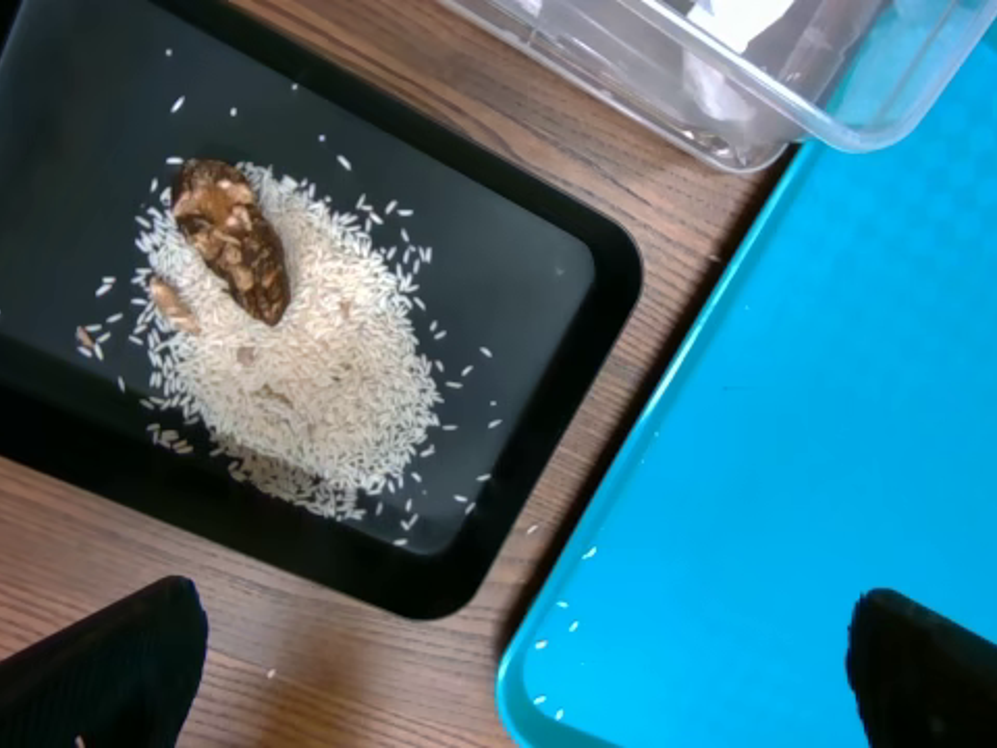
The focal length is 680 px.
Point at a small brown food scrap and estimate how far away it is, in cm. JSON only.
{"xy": [225, 227], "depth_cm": 25.7}
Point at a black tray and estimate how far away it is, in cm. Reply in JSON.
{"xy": [21, 125], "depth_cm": 25.9}
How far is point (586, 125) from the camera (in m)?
0.29
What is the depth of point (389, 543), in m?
0.32
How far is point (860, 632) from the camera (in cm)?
9.3
